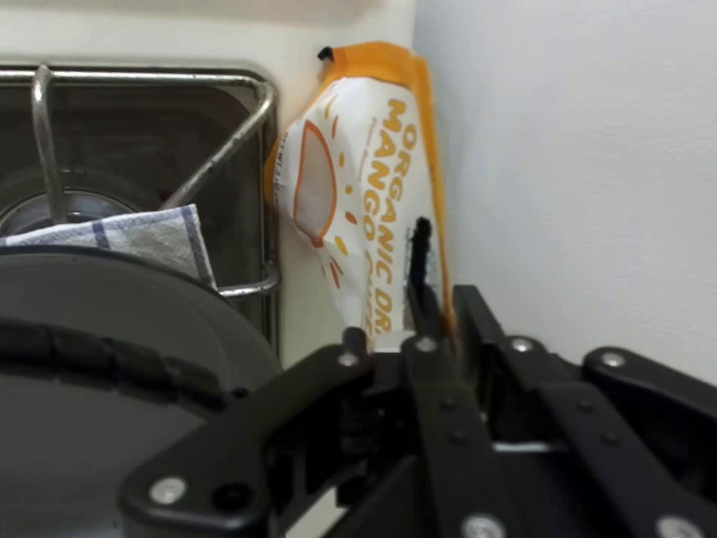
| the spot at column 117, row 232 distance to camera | 0.25 m. |
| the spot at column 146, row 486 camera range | 0.08 m. |
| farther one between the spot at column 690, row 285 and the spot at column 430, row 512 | The spot at column 690, row 285. |
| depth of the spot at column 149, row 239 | 0.26 m. |
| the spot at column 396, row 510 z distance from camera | 0.08 m. |
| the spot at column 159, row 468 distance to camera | 0.09 m. |
